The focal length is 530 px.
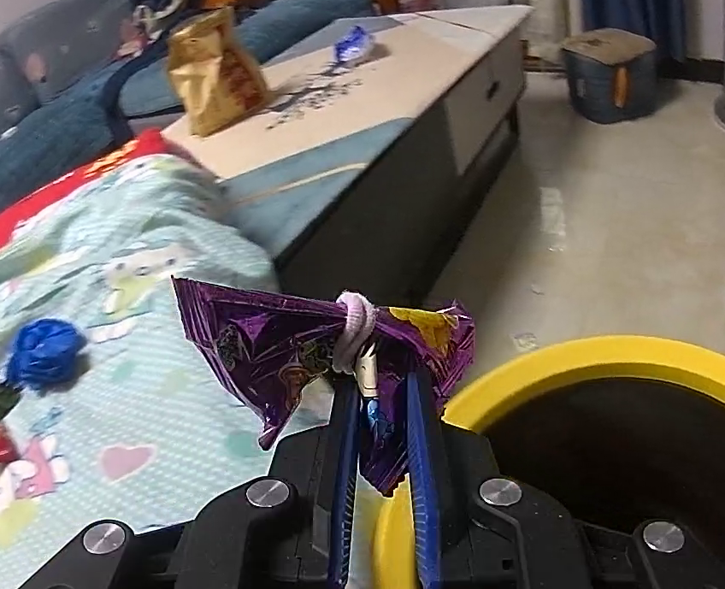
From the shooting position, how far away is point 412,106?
919 mm

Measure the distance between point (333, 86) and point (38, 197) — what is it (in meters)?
0.683

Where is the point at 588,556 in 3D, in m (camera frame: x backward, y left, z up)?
(-0.069, -0.035, -0.041)

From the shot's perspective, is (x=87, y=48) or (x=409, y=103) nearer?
(x=409, y=103)

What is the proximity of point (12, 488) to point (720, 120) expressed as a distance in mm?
1909

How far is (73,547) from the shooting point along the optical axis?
6.4 cm

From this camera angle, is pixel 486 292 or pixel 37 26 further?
pixel 37 26

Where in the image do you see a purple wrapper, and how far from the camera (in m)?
[290, 348], 0.115 m

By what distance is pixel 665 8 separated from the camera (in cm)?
143.2

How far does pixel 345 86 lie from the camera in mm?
1090

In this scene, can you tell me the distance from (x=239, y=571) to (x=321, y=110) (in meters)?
1.029

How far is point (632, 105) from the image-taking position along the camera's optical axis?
1463 mm

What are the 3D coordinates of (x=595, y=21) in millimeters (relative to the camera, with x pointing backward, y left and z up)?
(-1587, -843, 979)

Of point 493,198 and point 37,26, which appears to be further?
point 37,26

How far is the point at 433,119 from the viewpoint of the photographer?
96.7cm

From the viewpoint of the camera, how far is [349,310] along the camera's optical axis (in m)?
0.117

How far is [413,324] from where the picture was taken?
0.127m

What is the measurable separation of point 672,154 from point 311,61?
107.3cm
